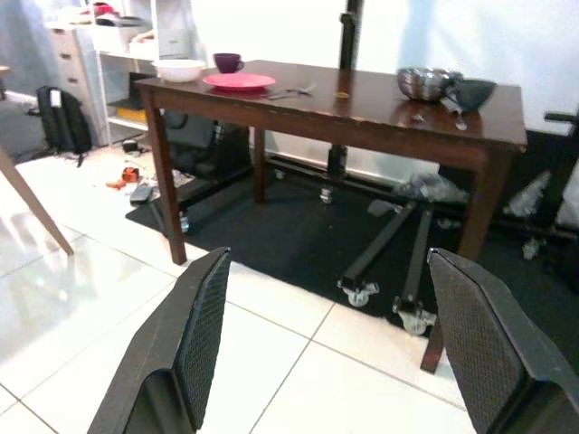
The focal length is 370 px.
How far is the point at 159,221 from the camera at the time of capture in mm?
1544

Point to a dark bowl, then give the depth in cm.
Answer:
(470, 93), 79.2 cm

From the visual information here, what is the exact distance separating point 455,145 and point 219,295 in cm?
68.4

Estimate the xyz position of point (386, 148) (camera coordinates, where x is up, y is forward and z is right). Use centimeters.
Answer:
(13.0, 74.3, 19.7)

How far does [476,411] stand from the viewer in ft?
0.263

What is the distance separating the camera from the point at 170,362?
0.220ft

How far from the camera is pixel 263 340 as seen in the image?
1011 millimetres

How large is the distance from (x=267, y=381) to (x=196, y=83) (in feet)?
2.615

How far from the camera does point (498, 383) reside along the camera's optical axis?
2.86 inches

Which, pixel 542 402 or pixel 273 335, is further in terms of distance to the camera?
pixel 273 335

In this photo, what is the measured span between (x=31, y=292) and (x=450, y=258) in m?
1.394

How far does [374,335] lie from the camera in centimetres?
105.6

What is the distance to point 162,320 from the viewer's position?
0.252 feet

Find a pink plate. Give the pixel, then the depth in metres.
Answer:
[239, 80], 0.987 metres

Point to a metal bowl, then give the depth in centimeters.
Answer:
(428,83), 83.2 centimeters

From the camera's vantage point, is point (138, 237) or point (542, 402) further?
point (138, 237)

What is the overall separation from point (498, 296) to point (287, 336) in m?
1.006

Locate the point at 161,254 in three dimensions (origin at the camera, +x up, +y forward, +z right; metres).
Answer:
(-0.154, 1.354, -0.474)

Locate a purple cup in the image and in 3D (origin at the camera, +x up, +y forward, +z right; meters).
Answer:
(226, 61), at (0.456, 1.104, -0.190)

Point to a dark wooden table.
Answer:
(361,104)

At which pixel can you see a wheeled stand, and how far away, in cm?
(415,263), 117.4 cm

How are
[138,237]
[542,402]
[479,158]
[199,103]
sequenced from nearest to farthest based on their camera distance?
[542,402] < [479,158] < [199,103] < [138,237]

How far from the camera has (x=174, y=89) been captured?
95.7 cm
